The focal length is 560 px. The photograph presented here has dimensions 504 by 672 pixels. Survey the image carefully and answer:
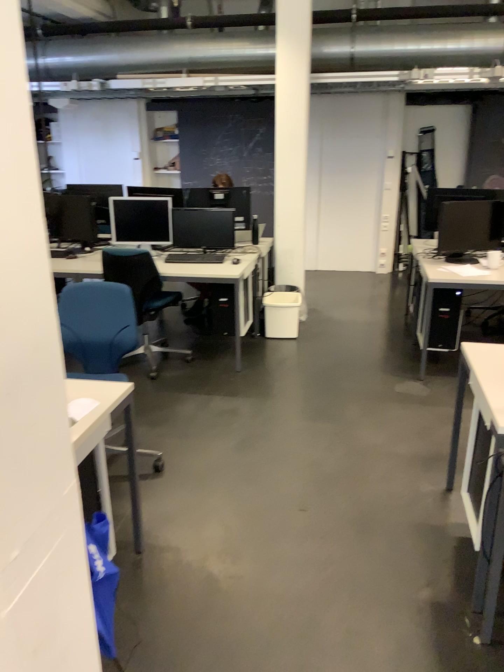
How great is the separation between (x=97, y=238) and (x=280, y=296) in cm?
159

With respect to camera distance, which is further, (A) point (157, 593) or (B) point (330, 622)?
(A) point (157, 593)

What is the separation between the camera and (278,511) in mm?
2500

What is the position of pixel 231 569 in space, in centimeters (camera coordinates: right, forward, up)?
(-8, 215, -93)

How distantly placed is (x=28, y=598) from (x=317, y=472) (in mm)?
1896

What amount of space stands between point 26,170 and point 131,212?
3543 millimetres

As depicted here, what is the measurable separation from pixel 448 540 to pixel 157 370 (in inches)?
91.8

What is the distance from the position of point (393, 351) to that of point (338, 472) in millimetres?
1835

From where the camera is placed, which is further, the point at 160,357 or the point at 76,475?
the point at 160,357

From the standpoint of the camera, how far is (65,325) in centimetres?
282

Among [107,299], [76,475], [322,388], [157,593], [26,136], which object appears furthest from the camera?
[322,388]

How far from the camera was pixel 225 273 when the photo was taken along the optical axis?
4039 millimetres

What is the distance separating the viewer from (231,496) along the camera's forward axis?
2.62m

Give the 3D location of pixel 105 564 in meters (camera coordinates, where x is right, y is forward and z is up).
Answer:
(-0.41, 1.56, -0.66)

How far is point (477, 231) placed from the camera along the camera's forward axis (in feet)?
14.4

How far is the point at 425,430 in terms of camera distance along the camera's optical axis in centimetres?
320

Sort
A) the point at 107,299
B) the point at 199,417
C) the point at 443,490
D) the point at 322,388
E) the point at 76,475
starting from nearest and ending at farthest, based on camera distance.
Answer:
1. the point at 76,475
2. the point at 443,490
3. the point at 107,299
4. the point at 199,417
5. the point at 322,388

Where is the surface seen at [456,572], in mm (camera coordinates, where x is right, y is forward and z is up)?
(783, 2123, -927)

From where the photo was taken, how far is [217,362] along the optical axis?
166 inches

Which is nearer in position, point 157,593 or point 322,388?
point 157,593

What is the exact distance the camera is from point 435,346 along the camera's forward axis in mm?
4023

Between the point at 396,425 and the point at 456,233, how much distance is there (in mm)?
1785

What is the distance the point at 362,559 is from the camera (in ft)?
7.22
